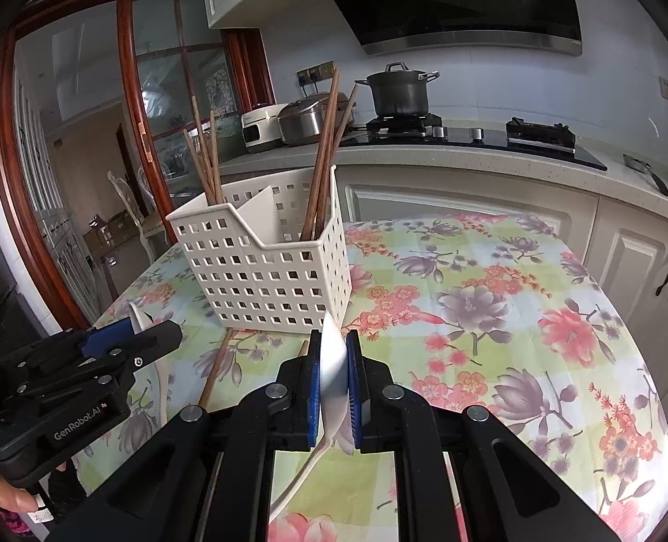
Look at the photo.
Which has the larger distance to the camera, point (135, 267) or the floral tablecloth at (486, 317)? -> That would be point (135, 267).
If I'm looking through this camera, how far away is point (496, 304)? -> I'd estimate 257 mm.
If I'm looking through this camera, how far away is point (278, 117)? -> Around 1031 mm.
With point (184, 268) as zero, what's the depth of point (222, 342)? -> Close to -195 mm.
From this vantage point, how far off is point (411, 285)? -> Maybe 312 mm.
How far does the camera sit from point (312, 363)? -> Somewhere near 95 mm.
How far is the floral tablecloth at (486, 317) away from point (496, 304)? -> Around 25 mm.
